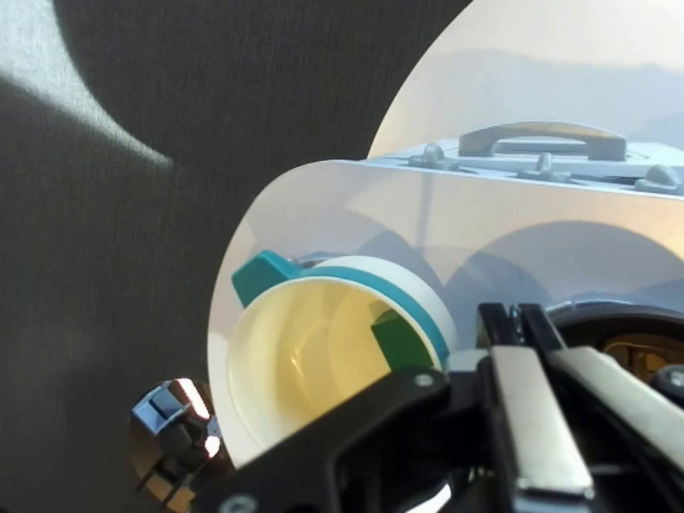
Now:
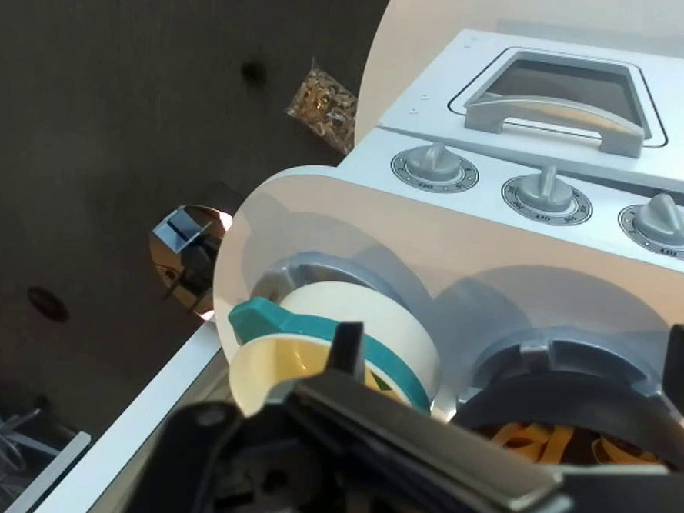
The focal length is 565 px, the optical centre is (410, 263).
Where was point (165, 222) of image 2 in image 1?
[147, 401]
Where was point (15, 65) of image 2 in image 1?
[15, 265]
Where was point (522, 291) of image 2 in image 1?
[537, 257]
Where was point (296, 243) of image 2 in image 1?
[302, 245]
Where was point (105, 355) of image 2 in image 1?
out of view
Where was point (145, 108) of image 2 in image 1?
[137, 295]
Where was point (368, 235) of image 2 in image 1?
[376, 221]
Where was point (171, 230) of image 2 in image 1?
[152, 409]
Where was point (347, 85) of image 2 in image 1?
hidden
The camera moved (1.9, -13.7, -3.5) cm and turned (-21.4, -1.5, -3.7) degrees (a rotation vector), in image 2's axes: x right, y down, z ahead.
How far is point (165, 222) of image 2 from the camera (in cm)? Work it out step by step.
Same point in image 1: (147, 401)
Lens distortion: small
With the camera's turn undone = (147, 401) rotated by (21.4, 1.5, 3.7) degrees = (167, 170)
Shift in y = 170 - 222 = -52 px
Pixels from centre = 170 - 263 = -93 px
Depth = (focal length * move down - pixels from centre * move ahead) / shift = (565 * (-13.7) - (-93) * (-3.5)) / (-52) = (-7740.5 - 325.5) / (-52) = -8066 / (-52) = 155.1 cm
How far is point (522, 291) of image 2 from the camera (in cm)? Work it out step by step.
Same point in image 1: (537, 257)
Lens distortion: small
With the camera's turn undone = (537, 257) rotated by (21.4, 1.5, 3.7) degrees = (570, 44)
Shift in y = 44 - 291 = -247 px
Pixels from centre = 44 - 263 = -219 px
Depth = (focal length * move down - pixels from centre * move ahead) / shift = (565 * (-13.7) - (-219) * (-3.5)) / (-247) = (-7740.5 - 766.5) / (-247) = -8507 / (-247) = 34.4 cm
